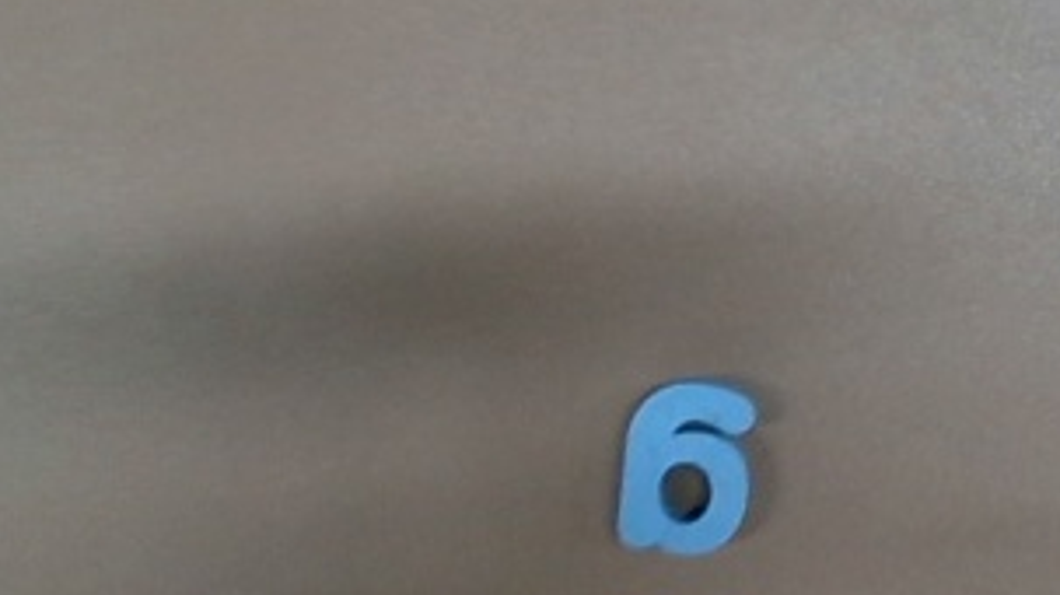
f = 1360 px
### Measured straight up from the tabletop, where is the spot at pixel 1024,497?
0.0 cm.

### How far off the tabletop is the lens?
26.1 cm.

